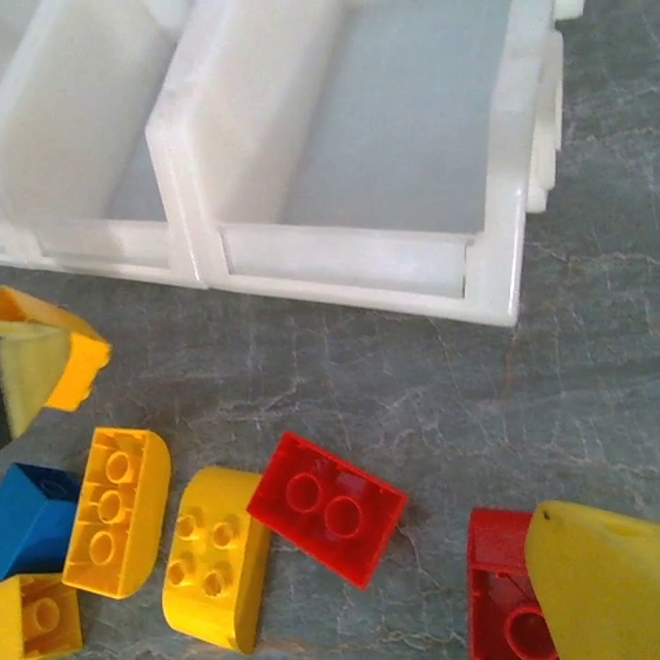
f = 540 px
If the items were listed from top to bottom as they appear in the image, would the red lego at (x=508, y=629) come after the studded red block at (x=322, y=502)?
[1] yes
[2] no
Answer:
1
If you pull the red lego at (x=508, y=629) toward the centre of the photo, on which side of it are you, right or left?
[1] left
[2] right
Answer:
1
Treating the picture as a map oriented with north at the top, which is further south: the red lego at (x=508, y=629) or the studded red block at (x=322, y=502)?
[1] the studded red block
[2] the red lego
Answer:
2
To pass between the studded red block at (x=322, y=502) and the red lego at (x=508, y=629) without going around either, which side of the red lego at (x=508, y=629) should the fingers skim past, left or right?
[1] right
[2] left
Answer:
2
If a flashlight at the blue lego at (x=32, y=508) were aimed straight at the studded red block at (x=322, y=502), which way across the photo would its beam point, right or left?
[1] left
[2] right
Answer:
2
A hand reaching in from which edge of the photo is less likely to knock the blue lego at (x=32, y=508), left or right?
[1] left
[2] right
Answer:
2
